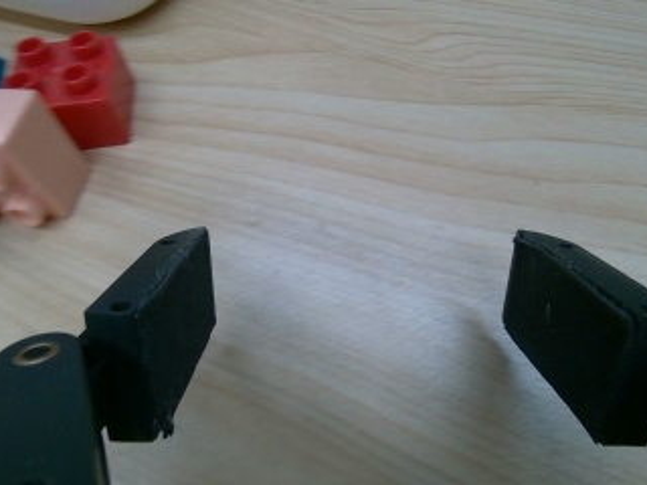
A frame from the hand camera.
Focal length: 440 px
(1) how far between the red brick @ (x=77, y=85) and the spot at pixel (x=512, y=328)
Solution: 136 mm
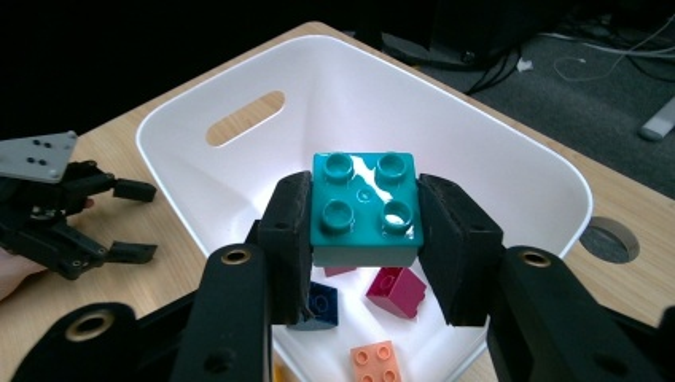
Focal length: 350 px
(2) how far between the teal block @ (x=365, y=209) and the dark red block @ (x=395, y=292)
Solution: 187 mm
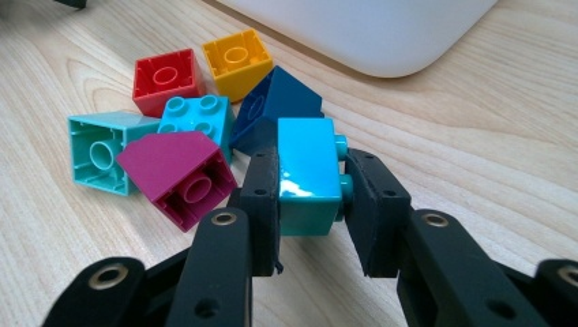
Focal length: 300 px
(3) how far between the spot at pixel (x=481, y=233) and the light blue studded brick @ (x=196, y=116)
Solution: 133 mm
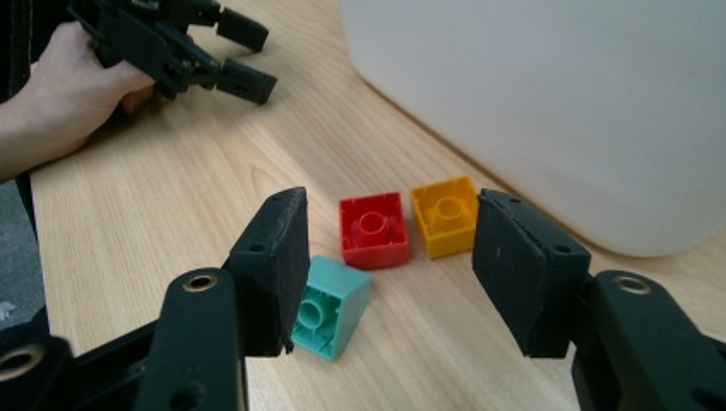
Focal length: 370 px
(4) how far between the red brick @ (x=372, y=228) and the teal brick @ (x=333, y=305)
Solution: 44 mm
